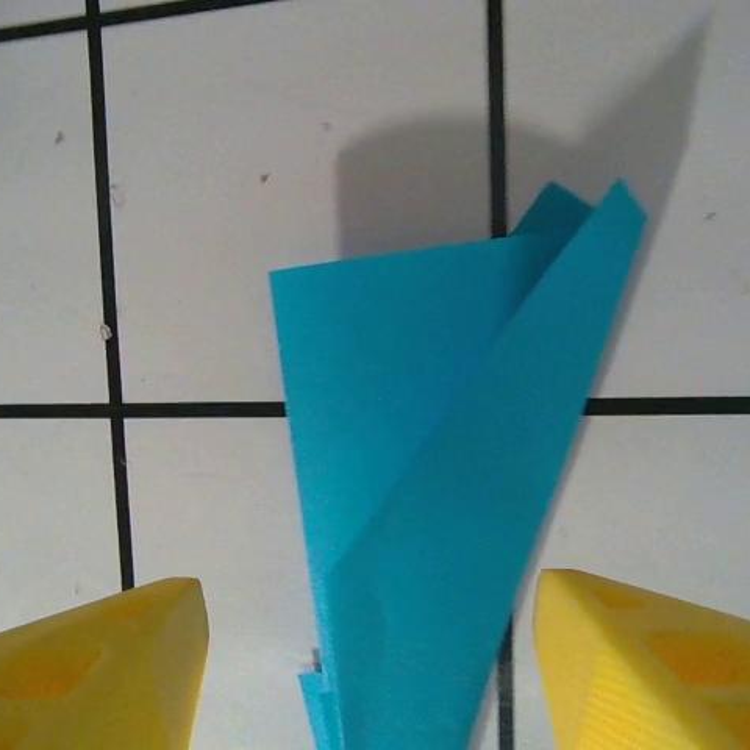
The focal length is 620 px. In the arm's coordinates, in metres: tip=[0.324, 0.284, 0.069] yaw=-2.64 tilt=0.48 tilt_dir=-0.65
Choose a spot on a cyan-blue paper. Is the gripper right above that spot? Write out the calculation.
Cyan-blue paper: at (438, 366)
Where the gripper would land: (400, 542)
Offset right in the image ≈ 0.007 m
Offset up in the image ≈ 0.036 m
Image right, in the arm's axes = (cos(yaw), sin(yaw)) = (cos(-2.64), sin(-2.64)) = (-0.877, -0.481)
Image up, in the arm's axes = (-sin(yaw), cos(yaw)) = (0.481, -0.877)
Move = offset right * image right + offset up * image up = 0.007 * (-0.877, -0.481) + 0.036 * (0.481, -0.877) = (0.011, -0.035) m
Goal = tip + move = (0.324, 0.284) + (0.011, -0.035) = (0.335, 0.249) m
Length of the move = sqrt(0.011^2 + (-0.035)^2) = 0.037 m
Lined up (within 0.02 m)? 0.037 >= 0.02, so no
